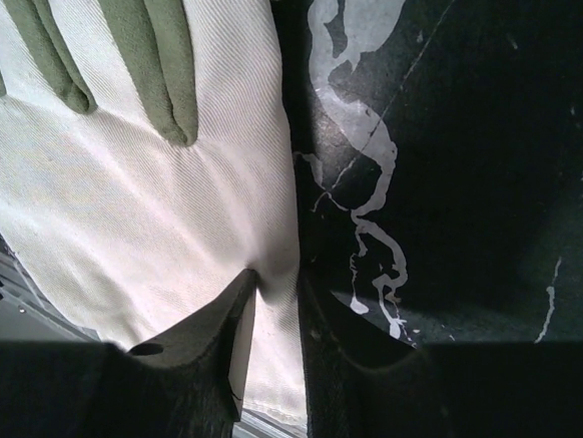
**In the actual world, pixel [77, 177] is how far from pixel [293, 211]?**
9.5 centimetres

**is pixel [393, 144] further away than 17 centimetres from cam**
no

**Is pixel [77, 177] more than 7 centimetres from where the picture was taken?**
yes

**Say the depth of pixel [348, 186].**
11.7 centimetres

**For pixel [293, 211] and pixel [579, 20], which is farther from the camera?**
pixel [293, 211]

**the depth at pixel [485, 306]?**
11.8 centimetres

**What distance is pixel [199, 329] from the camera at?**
8.5 centimetres

